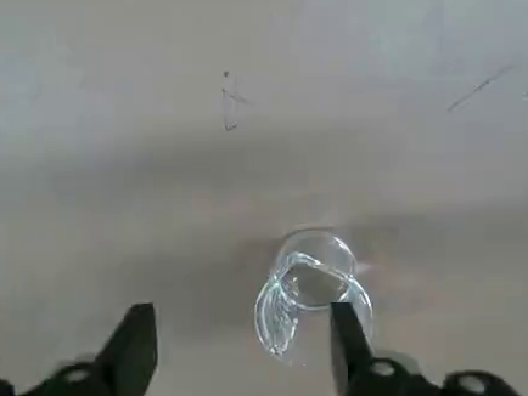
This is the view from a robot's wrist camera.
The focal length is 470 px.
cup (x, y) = 307,294
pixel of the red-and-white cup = not in frame
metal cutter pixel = no metal cutter in this image
